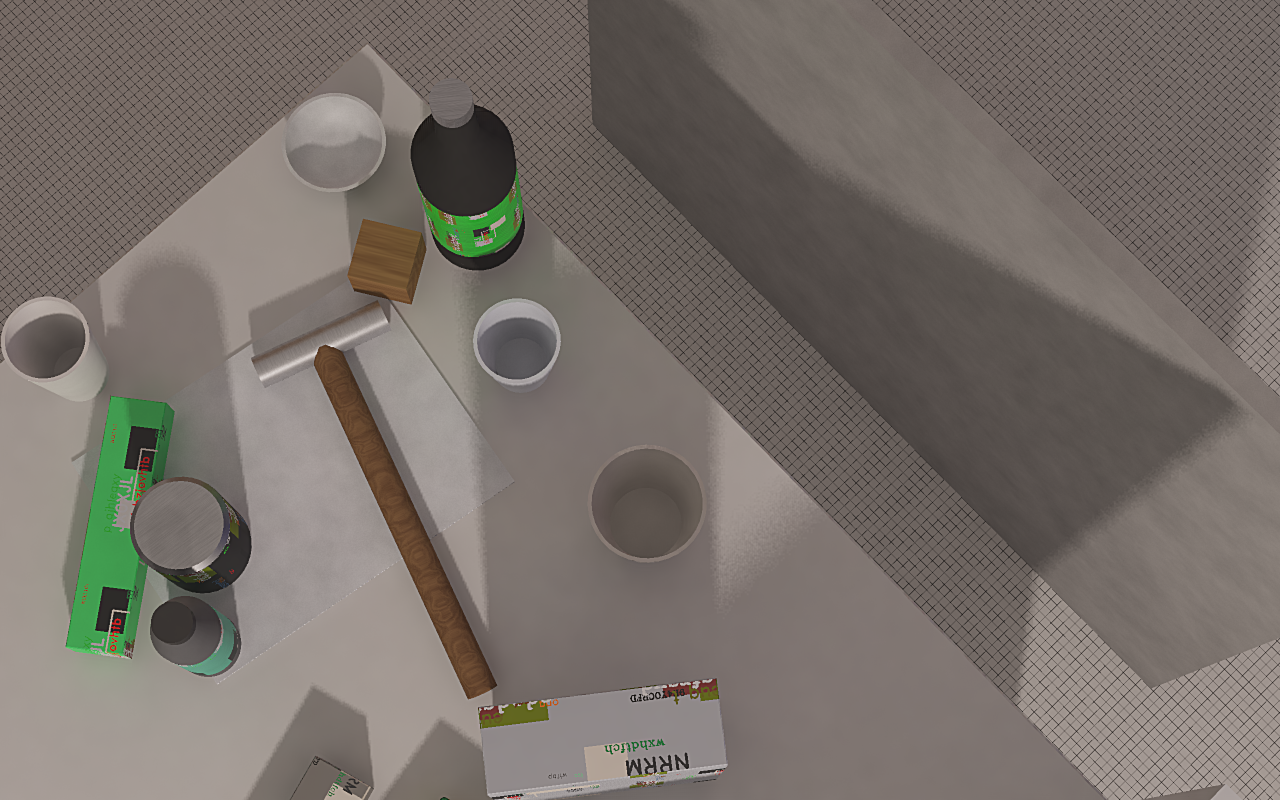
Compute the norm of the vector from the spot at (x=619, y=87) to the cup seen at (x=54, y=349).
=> ~0.81 metres
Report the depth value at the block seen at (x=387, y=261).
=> ~1.79 metres
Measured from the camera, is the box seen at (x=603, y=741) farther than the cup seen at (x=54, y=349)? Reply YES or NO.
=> NO
